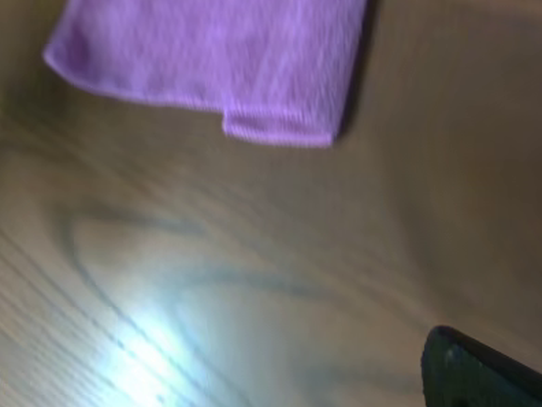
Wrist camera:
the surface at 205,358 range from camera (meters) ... 0.26
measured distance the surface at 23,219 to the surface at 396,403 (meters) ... 0.26
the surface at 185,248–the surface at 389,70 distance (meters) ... 0.16
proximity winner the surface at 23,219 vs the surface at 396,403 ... surface at 396,403
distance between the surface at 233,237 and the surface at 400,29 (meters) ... 0.16
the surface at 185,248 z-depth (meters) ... 0.27
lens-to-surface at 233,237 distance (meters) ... 0.27
